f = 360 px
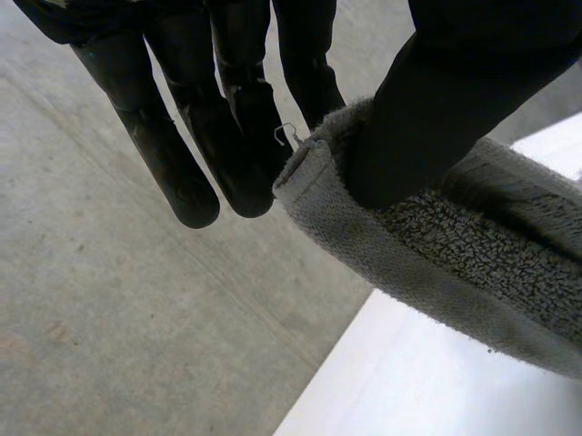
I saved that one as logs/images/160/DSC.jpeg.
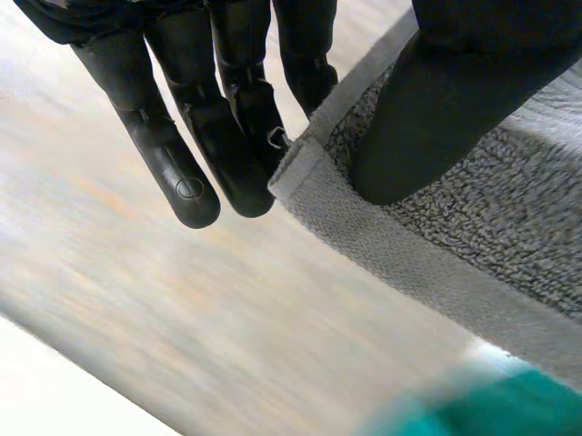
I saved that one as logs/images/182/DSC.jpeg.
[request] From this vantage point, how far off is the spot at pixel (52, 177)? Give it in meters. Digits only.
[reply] 0.533
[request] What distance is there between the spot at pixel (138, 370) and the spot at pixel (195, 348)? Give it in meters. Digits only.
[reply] 0.090
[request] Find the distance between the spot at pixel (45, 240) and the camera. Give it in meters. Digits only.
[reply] 0.529
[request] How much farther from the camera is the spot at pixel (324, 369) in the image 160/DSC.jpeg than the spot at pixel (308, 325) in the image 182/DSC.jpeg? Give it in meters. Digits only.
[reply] 0.186
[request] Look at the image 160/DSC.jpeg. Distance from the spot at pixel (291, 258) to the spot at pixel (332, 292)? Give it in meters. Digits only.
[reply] 0.121
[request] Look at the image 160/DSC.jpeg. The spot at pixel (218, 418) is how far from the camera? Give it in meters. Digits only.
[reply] 0.641
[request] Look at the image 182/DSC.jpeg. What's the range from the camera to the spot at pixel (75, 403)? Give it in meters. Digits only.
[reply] 0.503
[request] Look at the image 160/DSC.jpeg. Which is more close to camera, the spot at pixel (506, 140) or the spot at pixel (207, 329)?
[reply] spot at pixel (207, 329)
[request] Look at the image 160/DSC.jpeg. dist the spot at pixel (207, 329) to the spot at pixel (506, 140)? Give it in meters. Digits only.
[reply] 1.055
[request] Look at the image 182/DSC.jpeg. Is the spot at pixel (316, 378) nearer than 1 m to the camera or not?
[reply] yes
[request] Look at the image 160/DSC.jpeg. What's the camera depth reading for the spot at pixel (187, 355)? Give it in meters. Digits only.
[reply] 0.645
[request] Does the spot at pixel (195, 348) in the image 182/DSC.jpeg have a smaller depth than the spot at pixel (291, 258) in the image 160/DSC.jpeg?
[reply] yes
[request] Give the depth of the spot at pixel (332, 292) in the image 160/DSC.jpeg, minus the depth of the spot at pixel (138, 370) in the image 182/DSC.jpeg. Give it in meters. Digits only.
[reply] 0.258
